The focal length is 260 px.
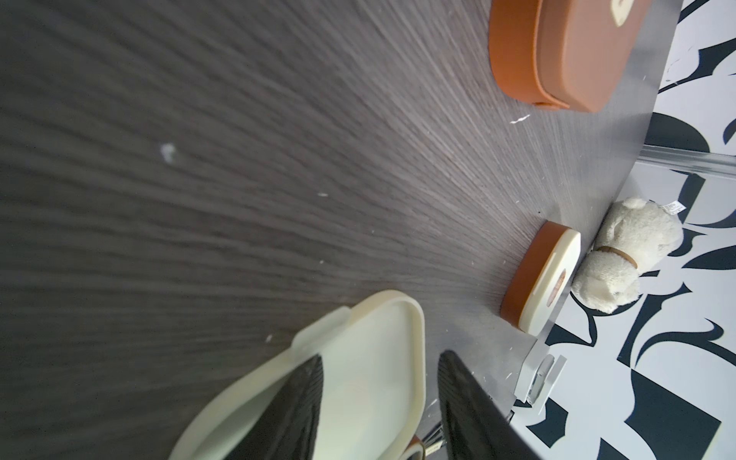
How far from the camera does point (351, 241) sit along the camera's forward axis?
0.091 m

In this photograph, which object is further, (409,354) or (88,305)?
(409,354)

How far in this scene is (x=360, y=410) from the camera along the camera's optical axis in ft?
0.411

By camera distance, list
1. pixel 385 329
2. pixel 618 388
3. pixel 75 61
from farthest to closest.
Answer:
1. pixel 618 388
2. pixel 385 329
3. pixel 75 61

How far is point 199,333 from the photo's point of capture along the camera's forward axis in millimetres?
66

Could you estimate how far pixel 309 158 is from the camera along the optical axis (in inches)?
2.75

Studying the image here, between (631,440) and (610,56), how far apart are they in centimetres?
81.8

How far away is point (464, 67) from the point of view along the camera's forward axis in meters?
0.098

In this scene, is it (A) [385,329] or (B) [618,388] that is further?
(B) [618,388]

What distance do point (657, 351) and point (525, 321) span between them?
619 millimetres

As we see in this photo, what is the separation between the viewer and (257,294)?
7.4 cm

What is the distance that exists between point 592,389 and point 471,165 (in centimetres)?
79.7

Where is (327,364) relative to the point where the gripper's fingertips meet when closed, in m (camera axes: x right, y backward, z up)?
(-0.018, -0.006, -0.002)

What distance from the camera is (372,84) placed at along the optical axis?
0.075 metres

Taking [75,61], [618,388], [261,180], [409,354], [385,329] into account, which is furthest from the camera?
[618,388]

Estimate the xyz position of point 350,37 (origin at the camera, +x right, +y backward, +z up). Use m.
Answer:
(-0.006, -0.066, 0.044)

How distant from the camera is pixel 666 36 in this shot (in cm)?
36.5

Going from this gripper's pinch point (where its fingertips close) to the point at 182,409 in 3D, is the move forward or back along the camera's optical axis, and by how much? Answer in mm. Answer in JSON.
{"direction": "back", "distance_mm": 25}

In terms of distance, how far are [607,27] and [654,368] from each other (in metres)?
0.793

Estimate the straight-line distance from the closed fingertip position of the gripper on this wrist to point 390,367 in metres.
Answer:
0.043

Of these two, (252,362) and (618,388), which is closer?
(252,362)

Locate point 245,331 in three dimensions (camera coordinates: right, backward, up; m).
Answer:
(-0.037, -0.075, -0.030)

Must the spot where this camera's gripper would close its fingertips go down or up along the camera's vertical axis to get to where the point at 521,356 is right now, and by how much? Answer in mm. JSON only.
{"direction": "down", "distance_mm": 178}

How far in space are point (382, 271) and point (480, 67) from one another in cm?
8.8

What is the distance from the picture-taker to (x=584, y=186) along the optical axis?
32.4 cm

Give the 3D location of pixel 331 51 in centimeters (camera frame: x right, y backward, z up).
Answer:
(-1.1, -6.4, 4.0)

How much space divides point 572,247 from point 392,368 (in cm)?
21.8
